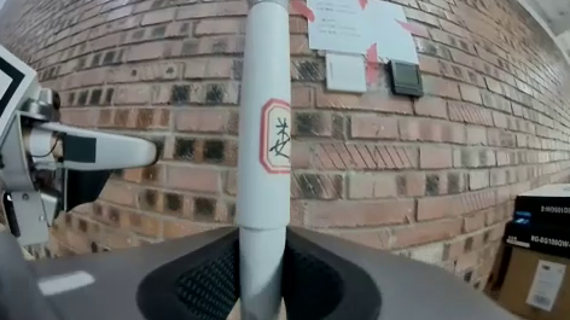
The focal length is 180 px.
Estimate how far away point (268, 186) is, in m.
0.085
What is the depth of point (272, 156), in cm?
8.7
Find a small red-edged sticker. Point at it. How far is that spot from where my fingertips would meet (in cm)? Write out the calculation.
Where the fingertips would meet: pixel (251, 223), depth: about 10.7 cm
Small red-edged sticker: pixel (275, 112), depth: about 8.9 cm
Forward = object depth - fingertip depth = 8.9 - 10.7 = -1.8 cm
Right of the fingertips: about 1.3 cm
Down from the fingertips: about -6.5 cm
Distance = sqrt(forward^2 + right^2 + down^2) = sqrt((-1.8)^2 + 1.3^2 + (-6.5)^2) = 6.9 cm
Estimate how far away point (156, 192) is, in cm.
35.3
